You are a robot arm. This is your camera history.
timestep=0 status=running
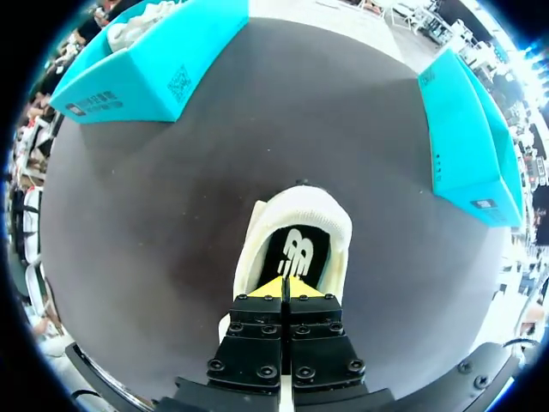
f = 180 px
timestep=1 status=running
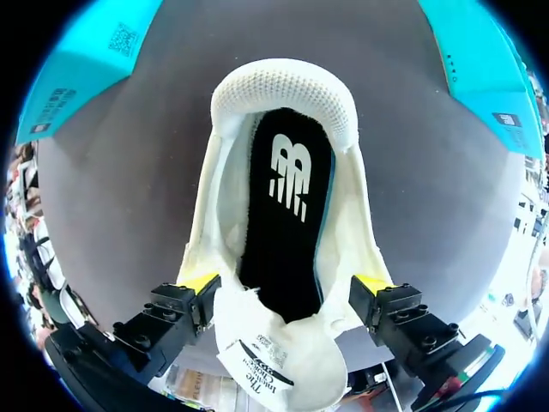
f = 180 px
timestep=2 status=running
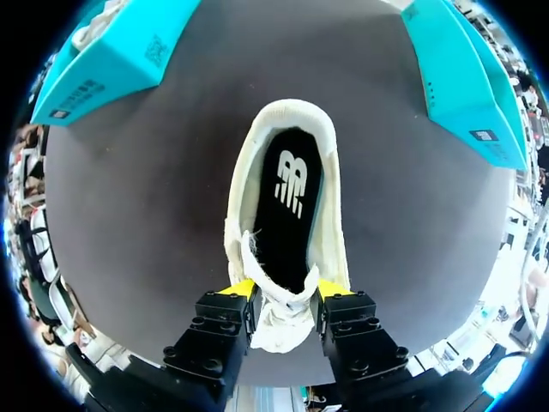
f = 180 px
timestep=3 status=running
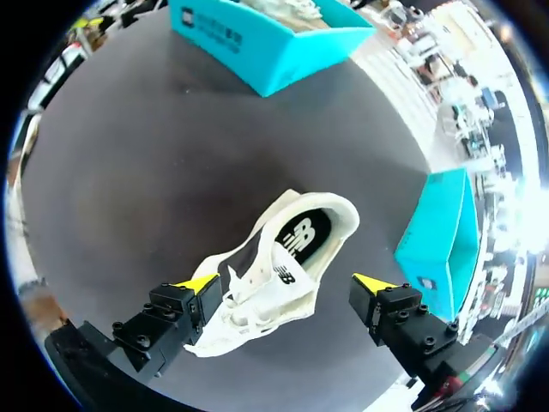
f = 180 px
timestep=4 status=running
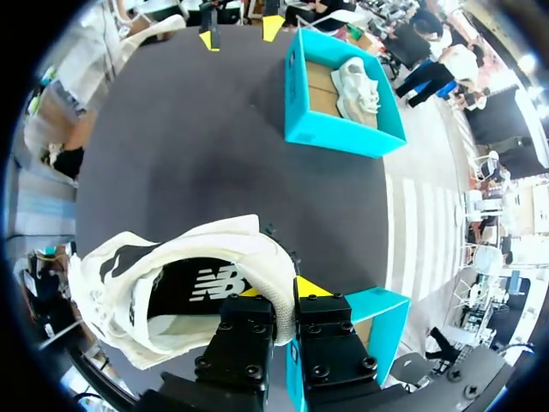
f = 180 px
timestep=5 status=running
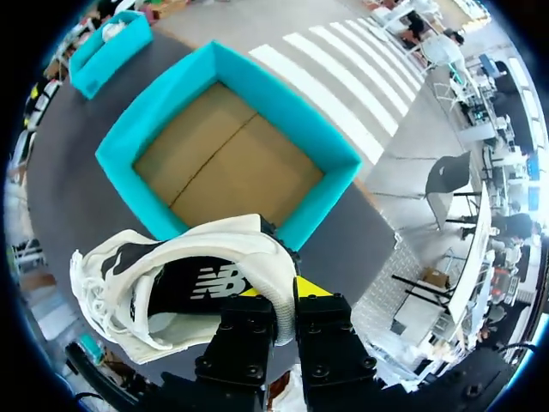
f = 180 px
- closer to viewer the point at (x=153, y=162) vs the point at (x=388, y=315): The point at (x=153, y=162).
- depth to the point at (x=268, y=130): 0.370 m.
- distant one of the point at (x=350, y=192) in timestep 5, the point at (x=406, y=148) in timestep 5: The point at (x=406, y=148) in timestep 5.
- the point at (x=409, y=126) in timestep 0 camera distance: 0.236 m.
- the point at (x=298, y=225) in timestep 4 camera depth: 0.424 m.
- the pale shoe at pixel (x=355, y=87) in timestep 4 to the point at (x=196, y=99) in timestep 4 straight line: 0.448 m.
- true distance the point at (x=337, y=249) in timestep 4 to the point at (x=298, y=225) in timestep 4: 0.127 m.
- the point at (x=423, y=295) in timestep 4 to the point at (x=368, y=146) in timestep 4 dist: 2.345 m.
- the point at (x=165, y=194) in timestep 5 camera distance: 0.322 m.
